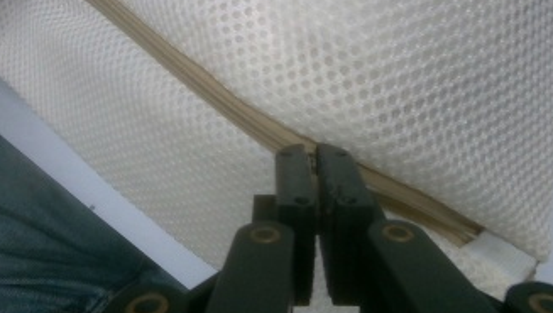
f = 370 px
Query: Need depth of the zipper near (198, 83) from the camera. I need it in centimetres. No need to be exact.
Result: Roughly 13 cm from the viewpoint.
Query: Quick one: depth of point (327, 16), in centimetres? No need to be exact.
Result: Approximately 10 cm.
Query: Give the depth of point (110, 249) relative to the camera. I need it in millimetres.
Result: About 306 mm from the camera.
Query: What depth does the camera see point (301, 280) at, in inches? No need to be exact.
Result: I'd estimate 3 in.
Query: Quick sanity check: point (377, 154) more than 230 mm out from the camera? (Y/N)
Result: N
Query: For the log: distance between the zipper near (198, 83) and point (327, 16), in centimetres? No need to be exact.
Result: ~5 cm
